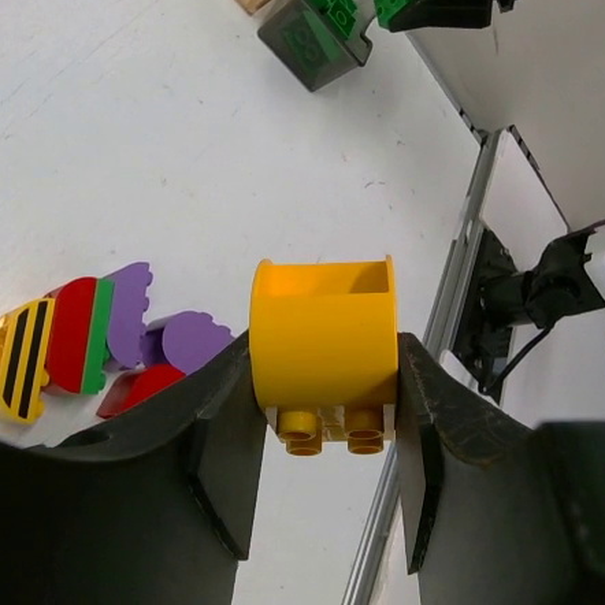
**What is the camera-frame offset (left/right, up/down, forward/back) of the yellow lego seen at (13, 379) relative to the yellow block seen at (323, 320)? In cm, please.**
Left 15.8 centimetres, down 3.9 centimetres, forward 14.0 centimetres

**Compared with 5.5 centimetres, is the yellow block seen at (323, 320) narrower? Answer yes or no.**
Yes

